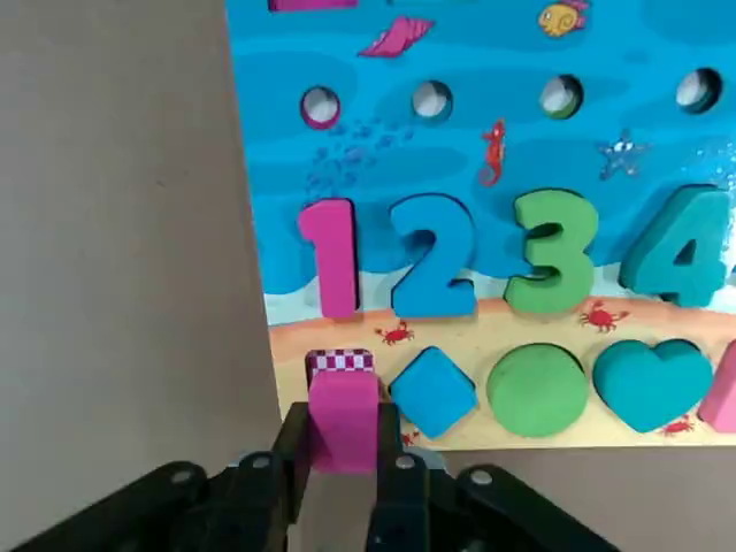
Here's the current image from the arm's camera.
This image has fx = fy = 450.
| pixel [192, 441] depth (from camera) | 18 cm |
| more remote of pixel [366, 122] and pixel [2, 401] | pixel [2, 401] |
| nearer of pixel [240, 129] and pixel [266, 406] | pixel [240, 129] |
